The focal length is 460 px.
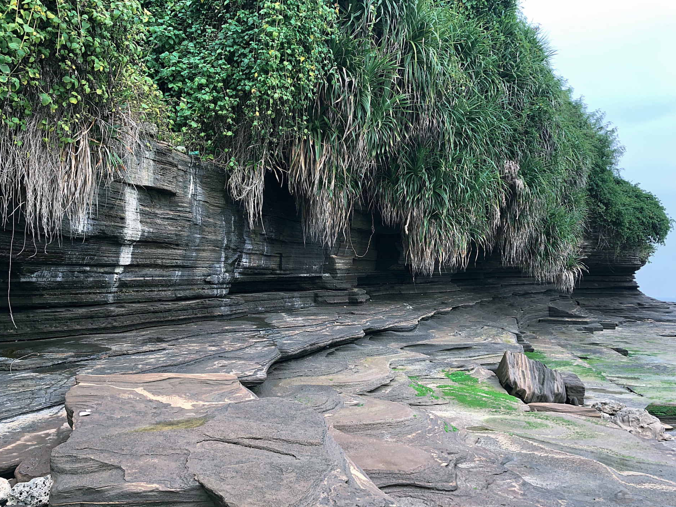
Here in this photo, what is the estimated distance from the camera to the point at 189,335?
5.34 metres

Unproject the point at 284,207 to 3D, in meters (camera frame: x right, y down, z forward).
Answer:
(-0.80, -0.69, 6.94)

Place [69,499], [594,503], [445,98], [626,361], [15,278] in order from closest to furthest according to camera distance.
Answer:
[69,499], [594,503], [15,278], [445,98], [626,361]

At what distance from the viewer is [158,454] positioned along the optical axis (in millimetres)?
2377

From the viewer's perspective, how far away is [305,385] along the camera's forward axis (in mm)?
4813

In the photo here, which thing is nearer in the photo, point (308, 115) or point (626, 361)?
point (308, 115)

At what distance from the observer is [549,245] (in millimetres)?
11355

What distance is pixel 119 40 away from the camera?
14.0ft

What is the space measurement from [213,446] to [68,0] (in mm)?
3755

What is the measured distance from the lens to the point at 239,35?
562 centimetres

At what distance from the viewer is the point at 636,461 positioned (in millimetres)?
3727

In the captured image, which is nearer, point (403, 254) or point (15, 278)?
point (15, 278)

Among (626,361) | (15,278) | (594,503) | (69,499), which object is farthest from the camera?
(626,361)

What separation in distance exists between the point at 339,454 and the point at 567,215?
11.6 meters

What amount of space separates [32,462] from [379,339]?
5.42 m

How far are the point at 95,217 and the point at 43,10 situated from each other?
1.81 metres

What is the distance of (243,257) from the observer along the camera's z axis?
20.6 ft

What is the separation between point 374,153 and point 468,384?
134 inches

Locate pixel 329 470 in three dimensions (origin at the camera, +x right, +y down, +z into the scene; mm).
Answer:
(-43, 1056, 2255)

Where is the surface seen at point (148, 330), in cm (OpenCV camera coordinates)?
(-217, 88, 531)

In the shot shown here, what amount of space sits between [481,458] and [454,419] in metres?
1.17

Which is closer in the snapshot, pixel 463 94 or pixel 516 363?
pixel 516 363

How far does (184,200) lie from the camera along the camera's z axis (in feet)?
17.5
